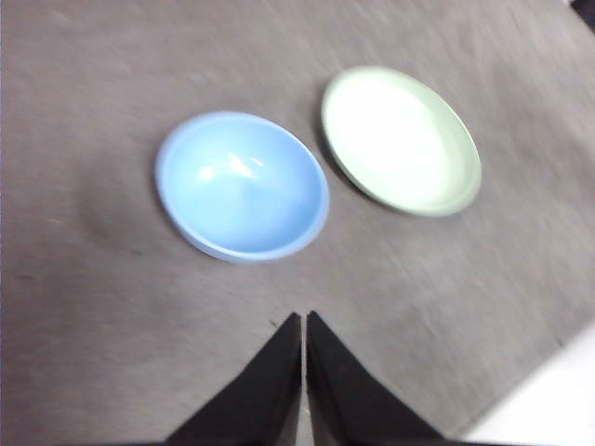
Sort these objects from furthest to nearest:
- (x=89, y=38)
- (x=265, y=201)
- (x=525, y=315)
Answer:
(x=525, y=315) > (x=89, y=38) > (x=265, y=201)

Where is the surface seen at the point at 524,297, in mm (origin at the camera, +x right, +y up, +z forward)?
(240, -81, 463)

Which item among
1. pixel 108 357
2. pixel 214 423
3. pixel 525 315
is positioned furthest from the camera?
pixel 525 315

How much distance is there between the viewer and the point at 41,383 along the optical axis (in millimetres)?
274

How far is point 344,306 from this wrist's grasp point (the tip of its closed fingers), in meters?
0.26

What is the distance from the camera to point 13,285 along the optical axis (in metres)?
0.29

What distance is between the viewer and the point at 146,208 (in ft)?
1.17

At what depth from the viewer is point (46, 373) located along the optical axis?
10.93 inches

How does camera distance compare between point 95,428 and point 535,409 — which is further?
point 535,409

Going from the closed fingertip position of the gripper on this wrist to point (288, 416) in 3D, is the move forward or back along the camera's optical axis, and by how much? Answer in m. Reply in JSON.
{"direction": "back", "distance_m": 0.028}

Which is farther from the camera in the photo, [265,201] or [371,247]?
[371,247]

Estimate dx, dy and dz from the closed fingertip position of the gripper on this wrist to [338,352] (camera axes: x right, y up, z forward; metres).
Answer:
(0.007, 0.000, -0.028)

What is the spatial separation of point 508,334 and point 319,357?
0.40 m

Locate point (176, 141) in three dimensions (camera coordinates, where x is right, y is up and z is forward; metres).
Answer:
(-0.101, 0.064, 0.332)

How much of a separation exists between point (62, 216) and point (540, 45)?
0.82 metres

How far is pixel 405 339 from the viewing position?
38.6 cm

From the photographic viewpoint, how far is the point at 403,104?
1.735 feet

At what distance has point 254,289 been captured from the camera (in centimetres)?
35.7

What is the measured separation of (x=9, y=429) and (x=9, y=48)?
319mm

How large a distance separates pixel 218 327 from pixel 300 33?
385 mm

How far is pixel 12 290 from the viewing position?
0.29m

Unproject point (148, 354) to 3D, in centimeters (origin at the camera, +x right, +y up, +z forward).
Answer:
(-11.2, -9.4, 30.5)

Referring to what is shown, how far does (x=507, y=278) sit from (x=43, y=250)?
44.5 centimetres

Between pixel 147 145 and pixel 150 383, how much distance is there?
0.20 m

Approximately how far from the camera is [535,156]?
1.955 ft

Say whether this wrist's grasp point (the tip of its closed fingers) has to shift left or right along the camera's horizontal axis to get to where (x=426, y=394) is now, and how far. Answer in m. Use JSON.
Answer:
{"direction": "right", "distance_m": 0.105}

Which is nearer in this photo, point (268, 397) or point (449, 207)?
point (268, 397)
